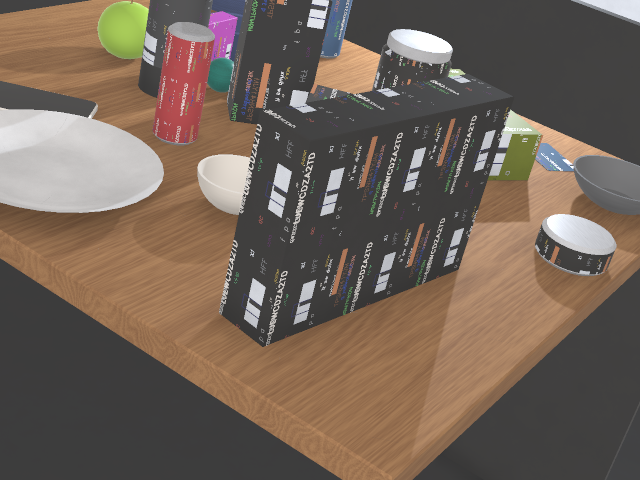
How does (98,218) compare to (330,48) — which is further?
(330,48)

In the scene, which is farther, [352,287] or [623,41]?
[623,41]

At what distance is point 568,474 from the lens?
1921 mm

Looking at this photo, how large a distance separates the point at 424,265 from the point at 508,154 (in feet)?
1.09

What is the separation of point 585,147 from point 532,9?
29.9cm

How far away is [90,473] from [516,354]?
104.1 centimetres

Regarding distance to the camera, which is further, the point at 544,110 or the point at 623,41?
the point at 544,110

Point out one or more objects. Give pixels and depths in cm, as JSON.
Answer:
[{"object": "bowl", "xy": [610, 180], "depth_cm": 140.7}, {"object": "box", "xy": [358, 201], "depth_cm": 91.9}]

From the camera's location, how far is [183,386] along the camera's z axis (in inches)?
81.95

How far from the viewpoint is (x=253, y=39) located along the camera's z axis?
1286 mm

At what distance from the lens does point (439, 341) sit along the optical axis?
3.256 feet

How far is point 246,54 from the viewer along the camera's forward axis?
1295 millimetres

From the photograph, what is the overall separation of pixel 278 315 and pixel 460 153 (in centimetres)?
24.1

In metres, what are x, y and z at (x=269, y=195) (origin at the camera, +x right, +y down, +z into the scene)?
(-0.041, -0.036, 0.874)

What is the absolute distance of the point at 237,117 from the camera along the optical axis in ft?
4.38

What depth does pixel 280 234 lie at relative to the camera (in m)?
0.88

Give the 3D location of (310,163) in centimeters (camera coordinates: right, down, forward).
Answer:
(-0.8, -6.0, 84.3)

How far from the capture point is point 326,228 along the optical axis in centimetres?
90.4
